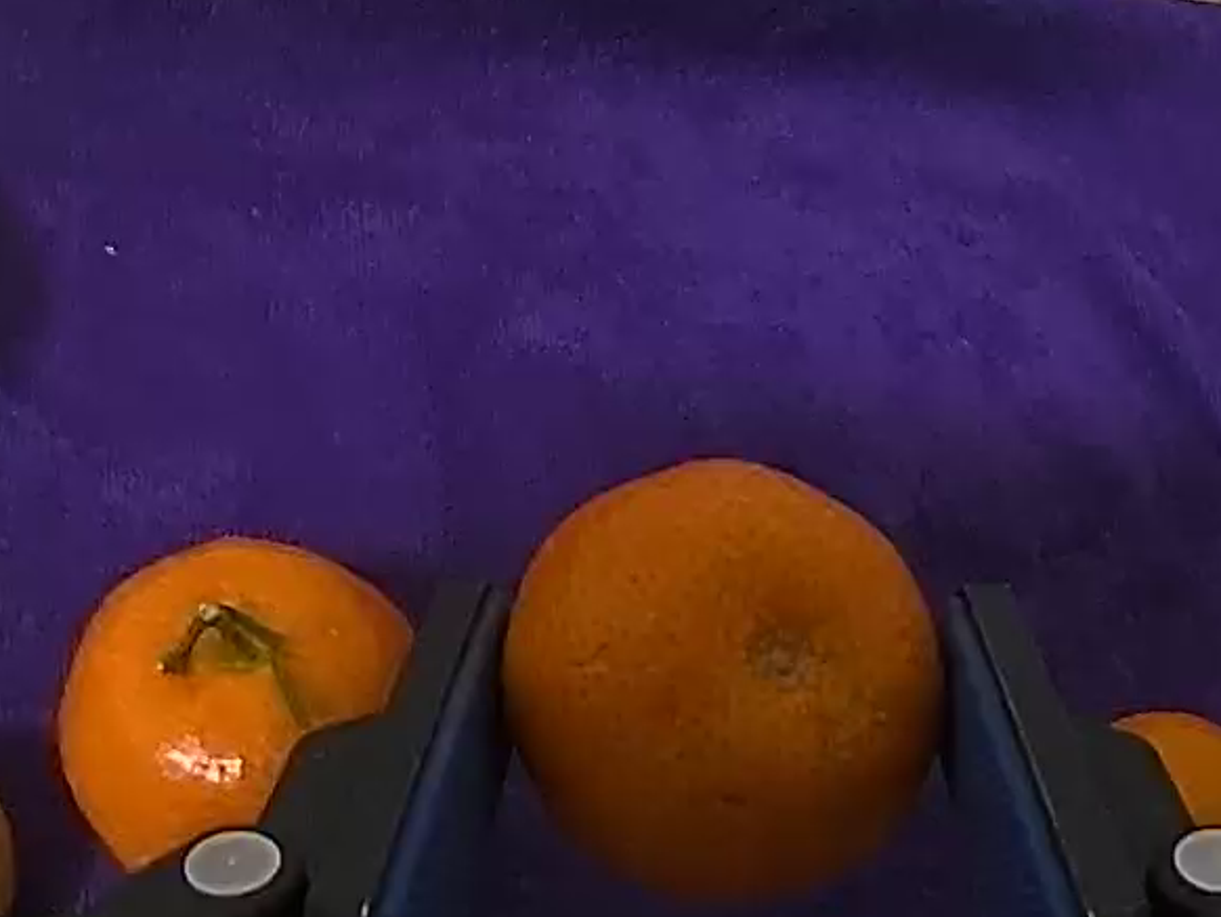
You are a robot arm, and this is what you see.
If I drag the stemmed mandarin seen at x=221, y=693 straight away from the large mandarin seen at x=724, y=672, which way does it move in the image, left or right?
Answer: Left.
Which side of the stemmed mandarin seen at x=221, y=693, left or right in the camera view, faces away from the large mandarin seen at x=724, y=672?
Answer: Left.
